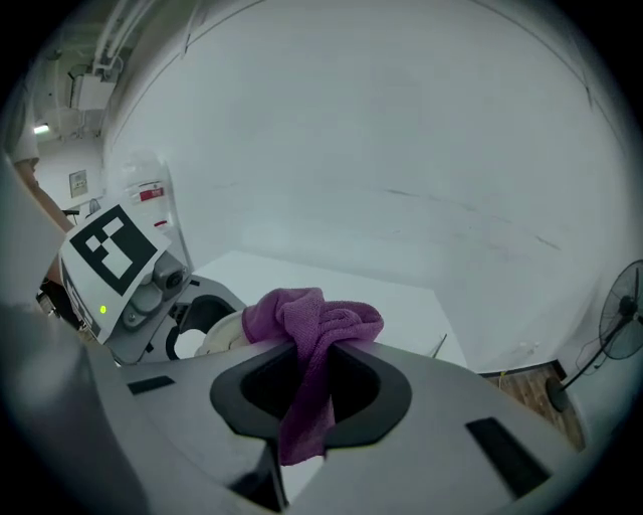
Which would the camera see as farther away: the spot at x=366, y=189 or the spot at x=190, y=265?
the spot at x=190, y=265

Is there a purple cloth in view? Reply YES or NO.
YES

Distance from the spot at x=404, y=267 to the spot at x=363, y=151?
43.8 cm

